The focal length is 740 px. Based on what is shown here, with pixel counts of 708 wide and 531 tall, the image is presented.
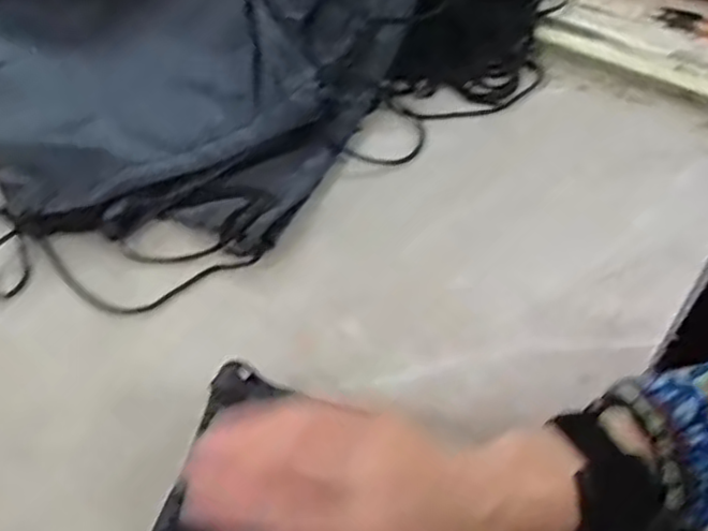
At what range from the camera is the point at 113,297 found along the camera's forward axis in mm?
506

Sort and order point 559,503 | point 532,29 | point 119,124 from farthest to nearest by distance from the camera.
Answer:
point 532,29 > point 119,124 > point 559,503

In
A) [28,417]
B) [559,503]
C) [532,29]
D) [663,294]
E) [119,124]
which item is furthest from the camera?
[532,29]

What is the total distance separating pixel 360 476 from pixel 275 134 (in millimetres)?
306

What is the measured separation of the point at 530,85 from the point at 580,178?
0.350 ft

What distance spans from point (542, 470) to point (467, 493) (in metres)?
0.038

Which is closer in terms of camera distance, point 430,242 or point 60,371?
point 60,371

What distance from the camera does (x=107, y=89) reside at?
0.578m

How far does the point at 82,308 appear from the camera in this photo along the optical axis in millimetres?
502

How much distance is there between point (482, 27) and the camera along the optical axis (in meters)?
0.630

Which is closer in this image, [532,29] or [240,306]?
[240,306]

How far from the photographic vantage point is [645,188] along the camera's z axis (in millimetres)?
552

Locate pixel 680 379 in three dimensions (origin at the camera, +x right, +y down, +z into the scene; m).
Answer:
(0.159, 0.056, 0.381)

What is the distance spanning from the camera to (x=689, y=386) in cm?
36.4

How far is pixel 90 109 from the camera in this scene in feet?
1.886

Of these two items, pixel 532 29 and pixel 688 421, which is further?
pixel 532 29

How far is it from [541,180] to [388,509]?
0.305m

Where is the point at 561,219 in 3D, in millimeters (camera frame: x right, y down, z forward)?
(146, -33, 544)

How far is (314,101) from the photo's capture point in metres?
0.574

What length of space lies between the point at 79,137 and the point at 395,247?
264mm

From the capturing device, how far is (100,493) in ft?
1.413

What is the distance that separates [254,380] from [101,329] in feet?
0.420

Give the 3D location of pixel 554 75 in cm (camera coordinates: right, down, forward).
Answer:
(16.1, -15.5, 62.4)
